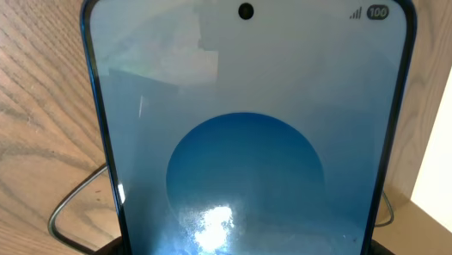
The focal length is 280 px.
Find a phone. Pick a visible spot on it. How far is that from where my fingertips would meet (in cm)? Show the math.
Where the fingertips would meet: pixel (245, 254), depth ≈ 9.5 cm
Phone: pixel (247, 89), depth ≈ 6.9 cm
Forward = object depth - fingertip depth = 6.9 - 9.5 = -2.6 cm
Right of the fingertips ≈ 0.1 cm
Down from the fingertips ≈ -5.0 cm
Straight-line distance = √(forward² + right² + down²) = √((-2.6)² + 0.1² + (-5.0)²) = 5.6 cm
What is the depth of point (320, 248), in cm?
8.6
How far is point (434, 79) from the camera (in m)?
0.484
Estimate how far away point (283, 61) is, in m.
0.066
